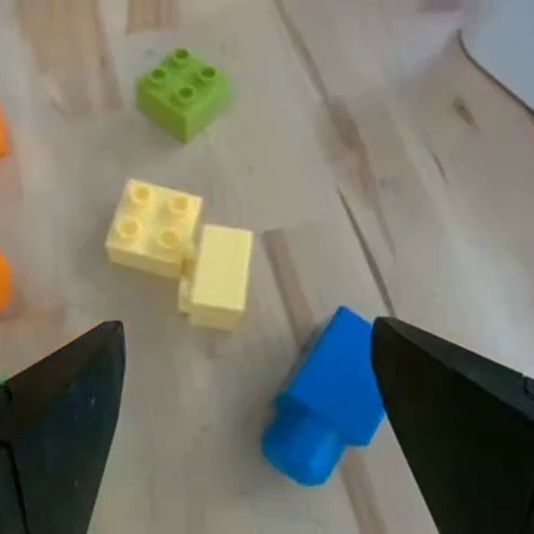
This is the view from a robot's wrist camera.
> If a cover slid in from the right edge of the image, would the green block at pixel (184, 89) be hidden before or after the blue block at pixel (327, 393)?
after
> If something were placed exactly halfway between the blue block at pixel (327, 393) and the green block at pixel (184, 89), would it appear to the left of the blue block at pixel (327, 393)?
yes
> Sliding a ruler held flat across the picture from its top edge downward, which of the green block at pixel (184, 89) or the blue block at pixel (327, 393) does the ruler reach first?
the green block
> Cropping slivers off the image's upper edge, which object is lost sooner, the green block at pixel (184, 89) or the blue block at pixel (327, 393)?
the green block
